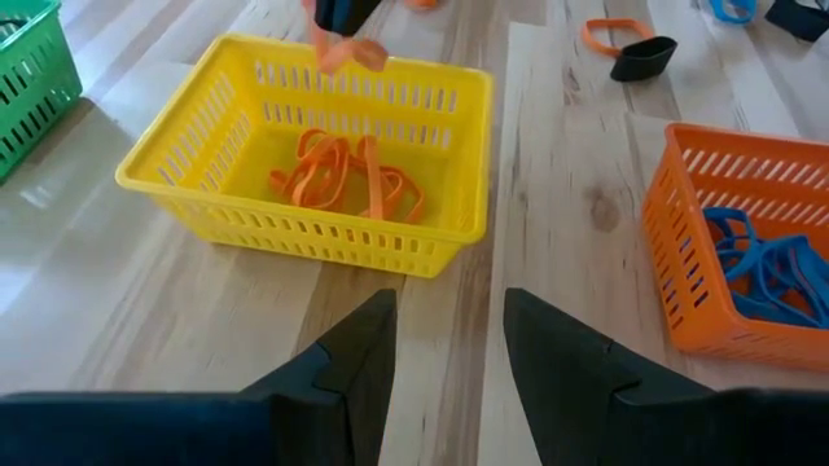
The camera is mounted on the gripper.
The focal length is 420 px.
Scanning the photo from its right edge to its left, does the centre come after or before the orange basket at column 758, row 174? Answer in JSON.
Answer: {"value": "after"}
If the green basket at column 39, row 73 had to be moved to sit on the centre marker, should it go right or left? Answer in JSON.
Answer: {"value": "right"}
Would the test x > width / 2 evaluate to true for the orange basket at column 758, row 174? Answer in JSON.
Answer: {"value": "yes"}
